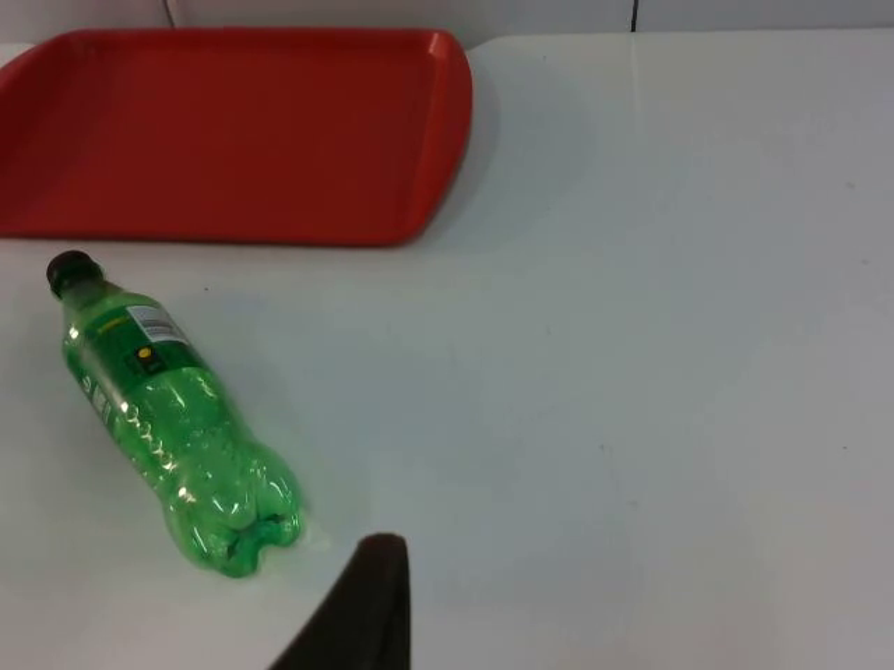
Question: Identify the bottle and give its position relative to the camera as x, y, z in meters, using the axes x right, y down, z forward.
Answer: (-0.102, 0.064, 0.402)

